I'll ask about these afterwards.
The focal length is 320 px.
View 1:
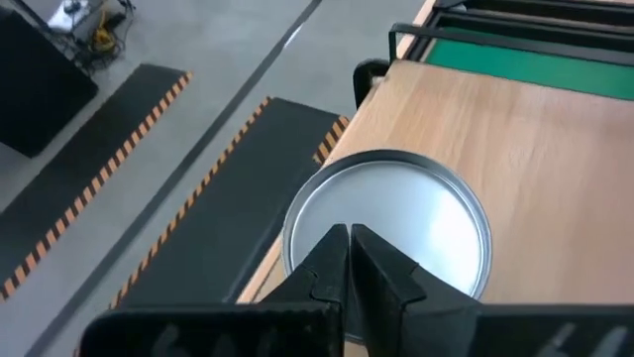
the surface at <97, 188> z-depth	164 centimeters
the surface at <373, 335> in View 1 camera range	8 centimeters
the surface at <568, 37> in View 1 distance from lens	41 centimeters
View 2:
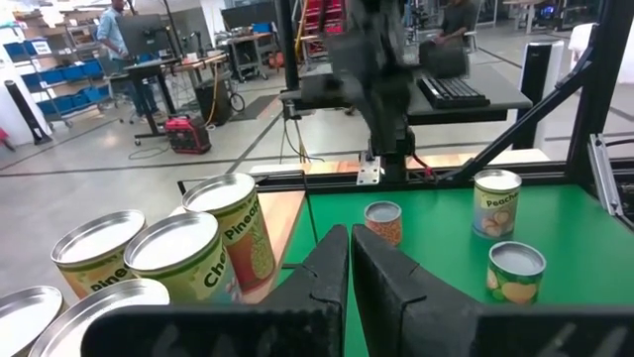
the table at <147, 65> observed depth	373 centimeters
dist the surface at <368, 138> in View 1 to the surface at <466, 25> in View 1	35 centimeters
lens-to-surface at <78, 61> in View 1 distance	224 centimeters
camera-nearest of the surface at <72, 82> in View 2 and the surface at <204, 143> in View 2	the surface at <204, 143> in View 2
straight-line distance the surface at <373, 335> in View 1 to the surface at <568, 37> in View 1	51 centimeters
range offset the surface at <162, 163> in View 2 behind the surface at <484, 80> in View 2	227 centimeters
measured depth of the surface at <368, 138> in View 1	24 centimeters
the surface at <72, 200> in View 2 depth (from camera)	293 centimeters
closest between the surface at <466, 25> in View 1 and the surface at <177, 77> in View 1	the surface at <466, 25> in View 1
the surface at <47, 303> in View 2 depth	20 centimeters
